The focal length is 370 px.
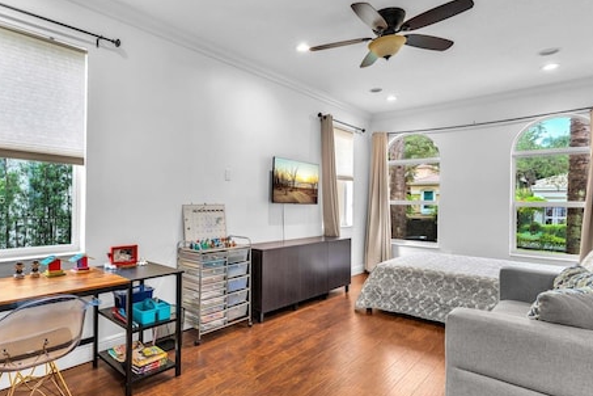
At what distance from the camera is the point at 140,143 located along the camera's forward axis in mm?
2952

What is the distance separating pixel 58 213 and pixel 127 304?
96 centimetres

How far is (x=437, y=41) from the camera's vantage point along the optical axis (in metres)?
2.96

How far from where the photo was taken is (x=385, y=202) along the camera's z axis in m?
6.12

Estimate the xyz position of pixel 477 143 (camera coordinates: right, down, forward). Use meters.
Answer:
(2.56, -0.78, 5.61)

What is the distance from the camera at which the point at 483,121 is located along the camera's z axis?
5564 mm

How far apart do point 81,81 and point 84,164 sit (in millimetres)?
622

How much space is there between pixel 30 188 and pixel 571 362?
10.3 ft

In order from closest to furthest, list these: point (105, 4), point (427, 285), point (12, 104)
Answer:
point (12, 104) → point (105, 4) → point (427, 285)

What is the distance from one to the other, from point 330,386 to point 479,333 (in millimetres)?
1152

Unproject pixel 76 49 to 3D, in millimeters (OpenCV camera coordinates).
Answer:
(-1628, -1097, 2546)

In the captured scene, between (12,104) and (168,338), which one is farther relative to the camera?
(168,338)

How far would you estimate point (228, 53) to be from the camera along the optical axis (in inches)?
145

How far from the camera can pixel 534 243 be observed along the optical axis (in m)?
5.34

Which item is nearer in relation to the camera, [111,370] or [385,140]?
[111,370]

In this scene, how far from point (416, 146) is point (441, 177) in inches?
26.3

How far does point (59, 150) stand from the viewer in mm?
2464

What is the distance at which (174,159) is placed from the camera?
10.6 ft

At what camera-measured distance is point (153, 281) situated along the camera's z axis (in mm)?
3055

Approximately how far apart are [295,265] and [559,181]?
12.3 feet

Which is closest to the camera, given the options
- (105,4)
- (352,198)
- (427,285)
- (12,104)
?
(12,104)

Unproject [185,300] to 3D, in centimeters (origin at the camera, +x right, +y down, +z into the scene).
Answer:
(-102, 94, 322)

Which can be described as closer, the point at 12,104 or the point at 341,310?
the point at 12,104
